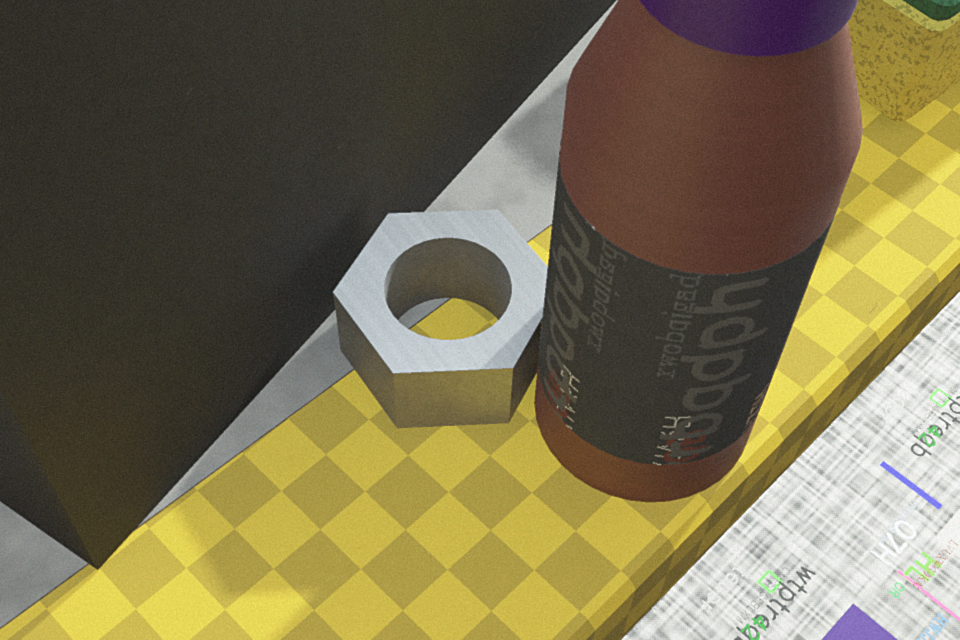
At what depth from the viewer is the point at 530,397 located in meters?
0.257

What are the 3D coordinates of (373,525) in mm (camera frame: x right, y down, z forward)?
(-20, 39, 240)

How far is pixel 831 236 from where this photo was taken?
0.283m

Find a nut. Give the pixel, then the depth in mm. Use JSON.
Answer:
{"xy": [441, 270], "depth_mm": 262}

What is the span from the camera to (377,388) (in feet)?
0.819

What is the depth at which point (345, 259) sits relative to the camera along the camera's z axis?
10.25 inches

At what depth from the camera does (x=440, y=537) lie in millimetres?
239

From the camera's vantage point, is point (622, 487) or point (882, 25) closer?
point (622, 487)

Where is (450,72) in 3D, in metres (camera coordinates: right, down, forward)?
(-0.006, -0.051, 0.261)

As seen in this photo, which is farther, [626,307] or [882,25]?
[882,25]

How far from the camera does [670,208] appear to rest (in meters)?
0.176

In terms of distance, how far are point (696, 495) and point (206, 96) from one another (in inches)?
4.71

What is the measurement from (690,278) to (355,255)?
3.79 inches

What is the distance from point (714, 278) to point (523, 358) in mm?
63

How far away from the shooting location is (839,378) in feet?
0.862

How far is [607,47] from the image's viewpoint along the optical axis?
0.176 m

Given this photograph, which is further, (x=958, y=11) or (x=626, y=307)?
(x=958, y=11)

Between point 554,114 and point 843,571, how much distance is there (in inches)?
36.00
